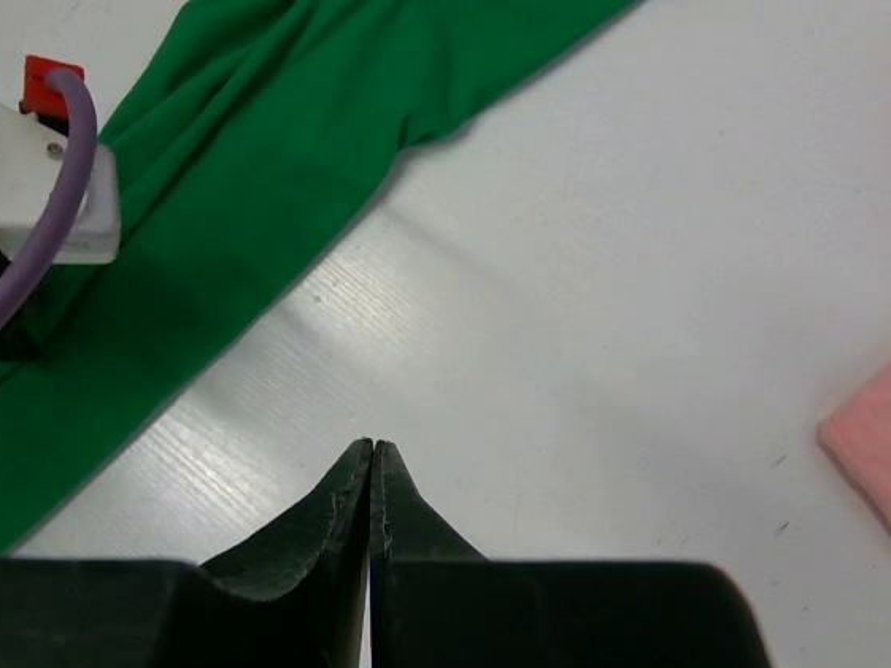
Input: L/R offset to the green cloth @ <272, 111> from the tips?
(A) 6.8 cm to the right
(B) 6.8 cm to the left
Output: B
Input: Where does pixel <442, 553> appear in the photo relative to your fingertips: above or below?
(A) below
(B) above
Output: A
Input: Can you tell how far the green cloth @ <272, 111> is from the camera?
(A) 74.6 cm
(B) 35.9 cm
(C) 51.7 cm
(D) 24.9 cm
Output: B
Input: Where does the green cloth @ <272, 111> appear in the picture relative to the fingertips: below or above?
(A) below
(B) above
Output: B
